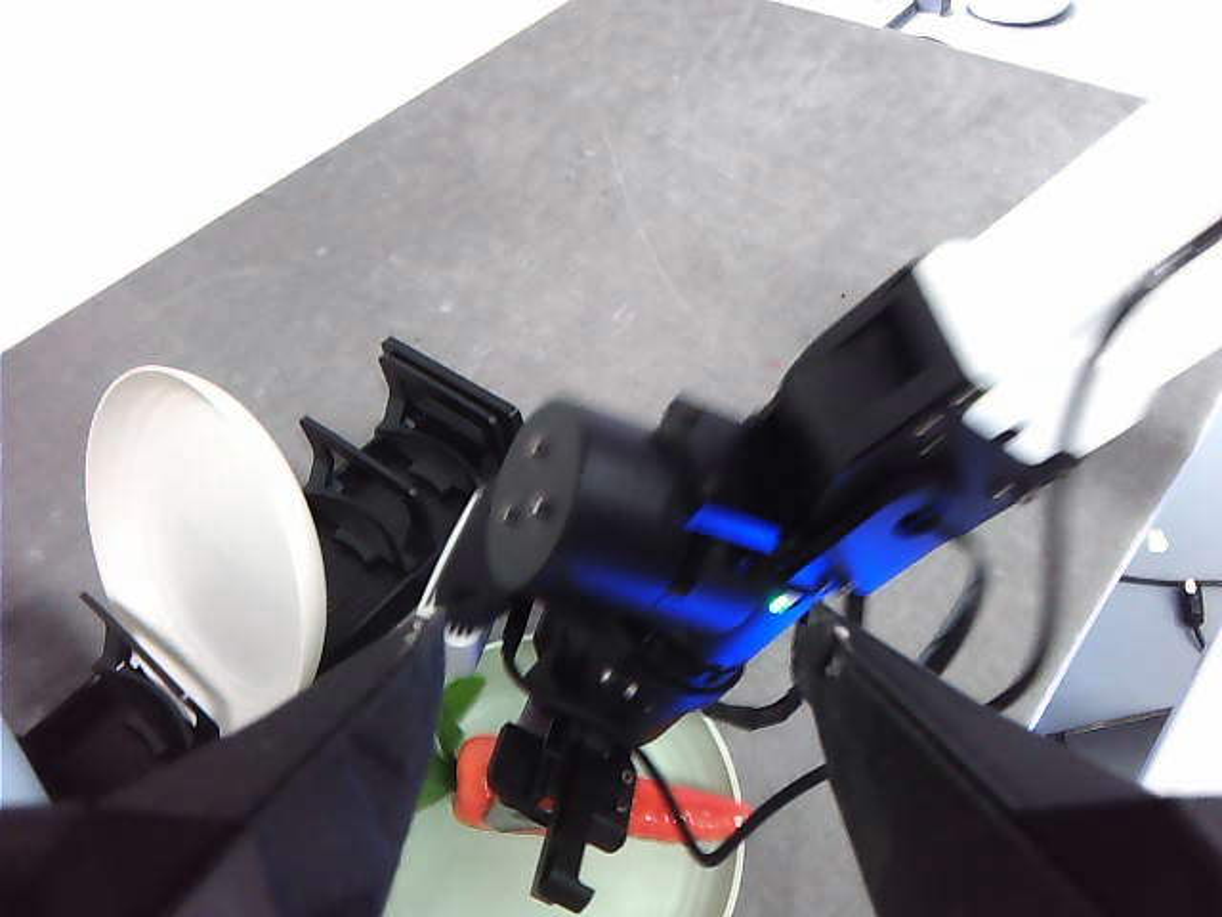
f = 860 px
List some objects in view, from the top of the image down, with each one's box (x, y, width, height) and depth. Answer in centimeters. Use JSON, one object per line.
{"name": "black dish rack", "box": [21, 338, 500, 462], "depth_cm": 53.3}
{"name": "white plate", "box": [86, 367, 241, 367], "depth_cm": 48.3}
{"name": "light green plate", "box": [386, 646, 357, 271], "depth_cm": 43.1}
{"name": "red chili pepper", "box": [453, 736, 297, 106], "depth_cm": 41.1}

